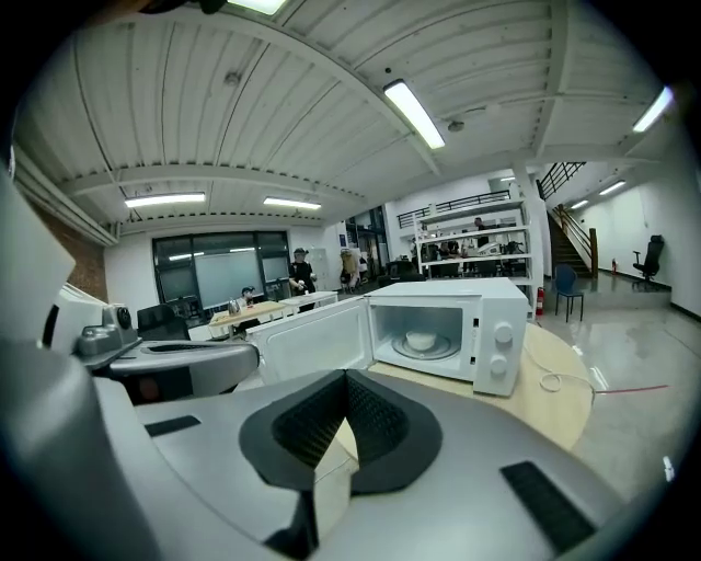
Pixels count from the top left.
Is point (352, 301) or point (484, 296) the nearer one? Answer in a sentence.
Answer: The closer one is point (484, 296).
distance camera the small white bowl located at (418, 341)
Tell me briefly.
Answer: Estimated at 49.9cm.
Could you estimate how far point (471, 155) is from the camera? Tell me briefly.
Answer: About 213.5cm.
